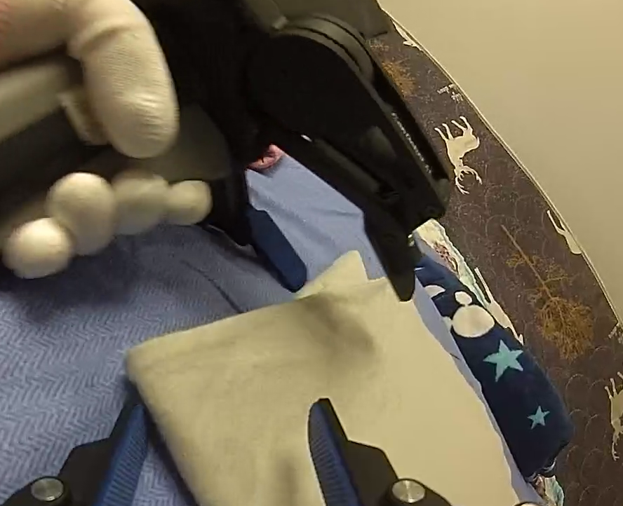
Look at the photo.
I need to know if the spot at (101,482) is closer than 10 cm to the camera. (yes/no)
yes
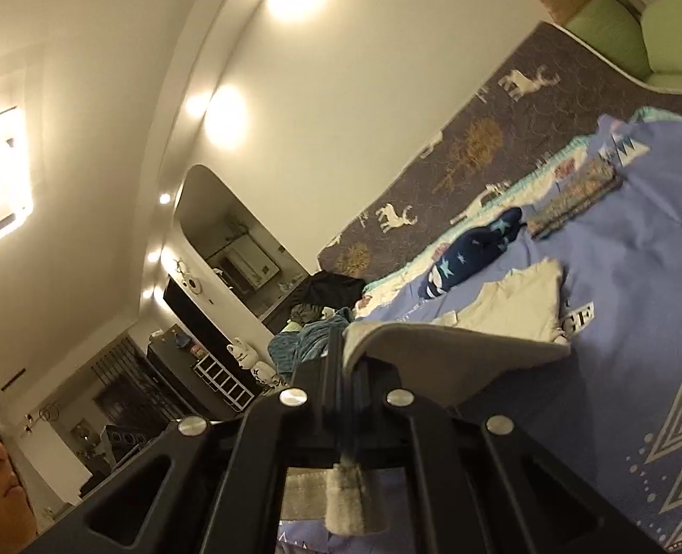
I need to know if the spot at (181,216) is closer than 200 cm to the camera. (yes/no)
no
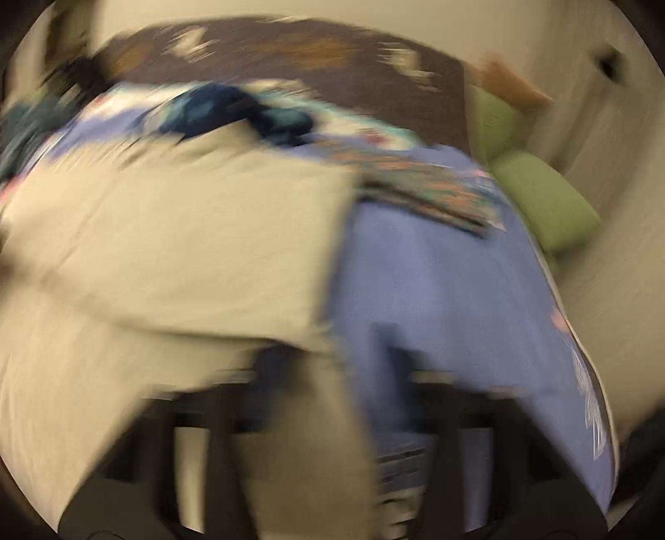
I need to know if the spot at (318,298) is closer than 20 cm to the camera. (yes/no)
yes
